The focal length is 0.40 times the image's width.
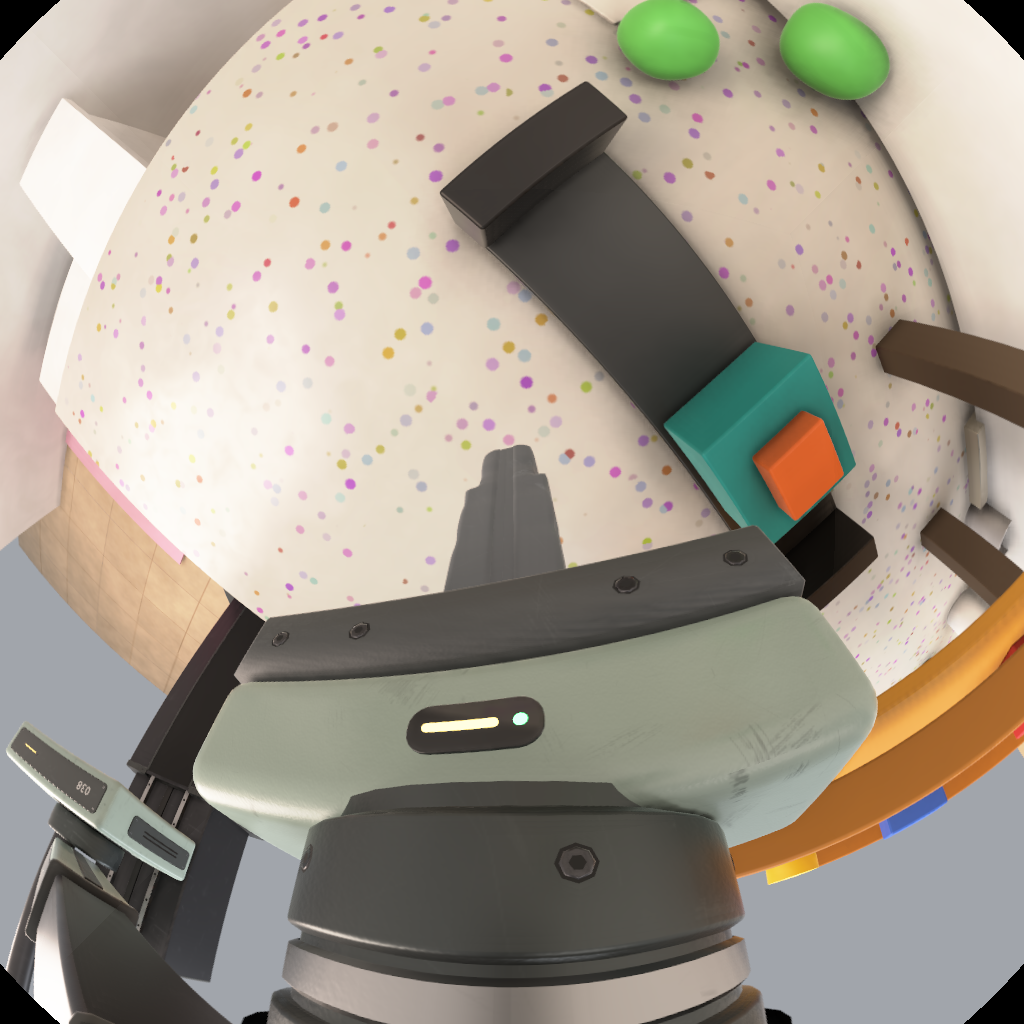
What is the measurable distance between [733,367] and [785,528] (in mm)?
108

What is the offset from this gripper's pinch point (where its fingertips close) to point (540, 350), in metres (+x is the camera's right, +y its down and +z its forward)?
(0.018, -0.086, 0.067)

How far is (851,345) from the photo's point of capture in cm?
24.1

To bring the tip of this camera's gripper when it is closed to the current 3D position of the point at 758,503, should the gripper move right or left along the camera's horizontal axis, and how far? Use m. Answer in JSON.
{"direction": "right", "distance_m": 0.144}

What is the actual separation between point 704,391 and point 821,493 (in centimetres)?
9.7

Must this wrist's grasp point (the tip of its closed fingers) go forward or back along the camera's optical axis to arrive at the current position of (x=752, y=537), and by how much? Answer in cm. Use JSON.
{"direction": "back", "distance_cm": 11.6}

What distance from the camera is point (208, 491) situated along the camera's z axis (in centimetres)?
28.8

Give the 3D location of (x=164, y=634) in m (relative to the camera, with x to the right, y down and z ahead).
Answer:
(-1.807, 0.637, 1.536)

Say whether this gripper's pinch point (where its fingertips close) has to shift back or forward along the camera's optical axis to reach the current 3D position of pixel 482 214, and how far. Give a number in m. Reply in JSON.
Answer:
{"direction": "back", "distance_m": 0.030}

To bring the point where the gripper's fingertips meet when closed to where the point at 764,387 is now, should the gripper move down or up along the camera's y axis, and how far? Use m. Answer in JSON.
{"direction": "up", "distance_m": 0.050}

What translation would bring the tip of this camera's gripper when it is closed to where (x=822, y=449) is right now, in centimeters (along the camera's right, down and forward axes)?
(16.8, -1.6, -0.8)

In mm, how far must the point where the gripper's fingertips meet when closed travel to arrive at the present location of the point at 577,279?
130

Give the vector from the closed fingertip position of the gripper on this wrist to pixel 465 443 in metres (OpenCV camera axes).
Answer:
(-0.032, -0.029, 0.094)

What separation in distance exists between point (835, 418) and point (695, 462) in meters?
0.10

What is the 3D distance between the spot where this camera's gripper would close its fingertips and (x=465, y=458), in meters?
0.11

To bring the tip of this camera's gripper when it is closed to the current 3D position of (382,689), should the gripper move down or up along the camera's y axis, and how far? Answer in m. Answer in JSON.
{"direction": "down", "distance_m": 0.046}

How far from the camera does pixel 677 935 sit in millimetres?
21

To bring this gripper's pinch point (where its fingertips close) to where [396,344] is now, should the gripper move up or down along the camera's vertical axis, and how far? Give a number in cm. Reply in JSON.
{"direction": "up", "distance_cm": 9.1}

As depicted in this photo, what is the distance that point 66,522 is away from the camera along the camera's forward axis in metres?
1.22

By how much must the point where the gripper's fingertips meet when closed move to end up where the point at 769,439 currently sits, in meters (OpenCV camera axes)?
(0.142, -0.022, 0.010)
